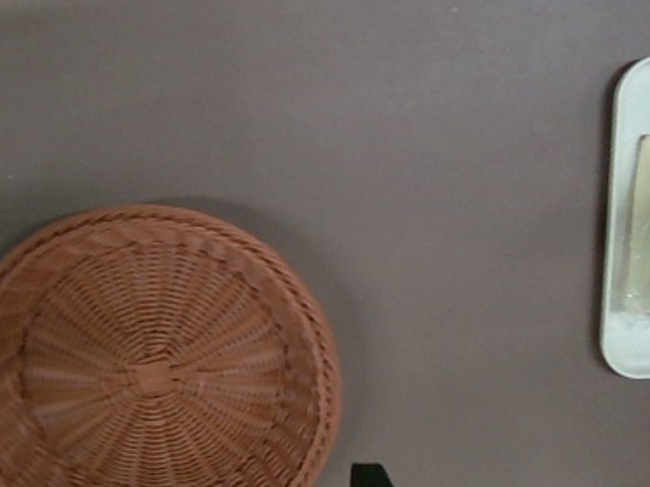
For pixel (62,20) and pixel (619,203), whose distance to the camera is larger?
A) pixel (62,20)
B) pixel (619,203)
B
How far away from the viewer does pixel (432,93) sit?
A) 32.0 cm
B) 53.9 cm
B
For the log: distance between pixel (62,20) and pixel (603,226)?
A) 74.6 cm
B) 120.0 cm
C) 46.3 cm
C
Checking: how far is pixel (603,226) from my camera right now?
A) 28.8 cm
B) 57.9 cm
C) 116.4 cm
B
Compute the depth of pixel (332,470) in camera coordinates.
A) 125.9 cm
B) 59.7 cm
B
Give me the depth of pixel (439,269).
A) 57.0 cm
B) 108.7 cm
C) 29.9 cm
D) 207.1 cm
A
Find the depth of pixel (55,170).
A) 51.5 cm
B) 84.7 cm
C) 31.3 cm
A
